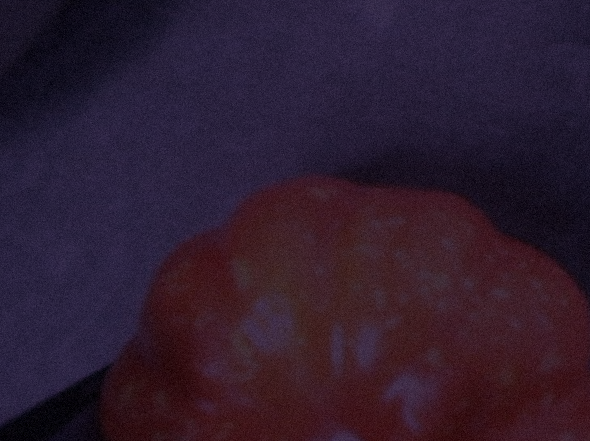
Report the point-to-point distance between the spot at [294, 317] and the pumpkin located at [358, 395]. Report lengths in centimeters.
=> 1.4
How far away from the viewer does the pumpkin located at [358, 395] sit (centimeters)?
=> 9.8
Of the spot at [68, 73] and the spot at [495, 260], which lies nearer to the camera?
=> spot at [495, 260]
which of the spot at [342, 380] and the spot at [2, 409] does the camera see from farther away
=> spot at [2, 409]
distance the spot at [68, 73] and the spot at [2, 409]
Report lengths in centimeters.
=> 7.7
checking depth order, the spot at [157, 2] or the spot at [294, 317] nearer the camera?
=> spot at [294, 317]
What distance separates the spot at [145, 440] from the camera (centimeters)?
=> 10.3
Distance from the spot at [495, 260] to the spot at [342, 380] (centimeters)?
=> 2.9
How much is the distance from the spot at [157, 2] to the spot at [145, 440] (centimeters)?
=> 10.2
